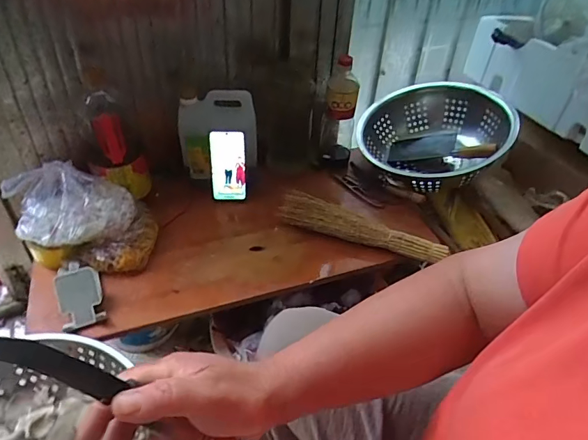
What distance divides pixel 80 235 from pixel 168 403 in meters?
0.56

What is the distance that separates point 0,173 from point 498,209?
1095mm

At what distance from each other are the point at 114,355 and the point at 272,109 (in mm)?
699

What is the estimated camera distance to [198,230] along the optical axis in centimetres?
86.5

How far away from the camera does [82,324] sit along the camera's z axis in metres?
0.69

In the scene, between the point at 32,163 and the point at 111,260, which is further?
the point at 32,163

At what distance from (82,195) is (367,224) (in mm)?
536

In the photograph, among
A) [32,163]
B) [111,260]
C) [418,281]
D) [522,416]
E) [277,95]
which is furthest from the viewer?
[277,95]

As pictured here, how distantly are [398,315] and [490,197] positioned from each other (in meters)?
0.78

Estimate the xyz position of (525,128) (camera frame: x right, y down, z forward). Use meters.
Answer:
(0.527, -0.208, 0.954)

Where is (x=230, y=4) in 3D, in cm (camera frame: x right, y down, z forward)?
(-11.6, -39.7, 77.3)

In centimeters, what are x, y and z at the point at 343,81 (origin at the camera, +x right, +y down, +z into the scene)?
(10.9, -30.7, 93.2)

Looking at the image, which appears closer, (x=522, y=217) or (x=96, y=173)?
(x=96, y=173)

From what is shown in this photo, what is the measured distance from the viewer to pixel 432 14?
1073 millimetres

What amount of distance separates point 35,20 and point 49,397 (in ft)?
2.02

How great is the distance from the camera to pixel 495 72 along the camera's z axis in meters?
1.07

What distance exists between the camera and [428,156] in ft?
3.53

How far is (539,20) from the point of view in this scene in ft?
3.67

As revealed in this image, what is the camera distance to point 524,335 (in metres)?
0.27

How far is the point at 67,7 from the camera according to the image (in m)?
0.73

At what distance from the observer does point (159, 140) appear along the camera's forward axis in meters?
0.88

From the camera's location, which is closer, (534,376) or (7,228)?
(534,376)

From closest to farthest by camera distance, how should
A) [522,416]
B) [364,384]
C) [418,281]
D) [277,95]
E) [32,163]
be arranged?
[522,416] → [364,384] → [418,281] → [32,163] → [277,95]
